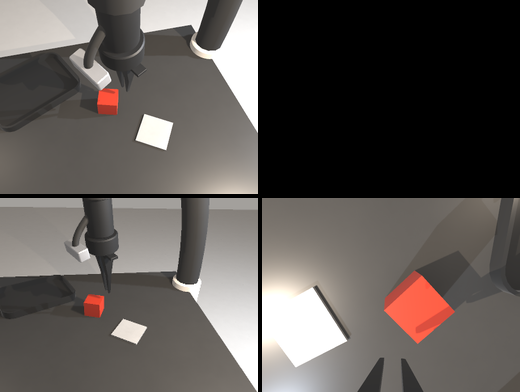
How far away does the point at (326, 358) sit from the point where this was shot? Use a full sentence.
The camera's distance to the point at (326, 358) comes out to 20 centimeters.
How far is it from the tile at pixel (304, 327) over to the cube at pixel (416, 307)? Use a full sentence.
Going straight from the tile at pixel (304, 327) to the cube at pixel (416, 307) covers 12 centimeters.
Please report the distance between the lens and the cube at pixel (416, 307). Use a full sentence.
The depth of the cube at pixel (416, 307) is 15 centimeters.
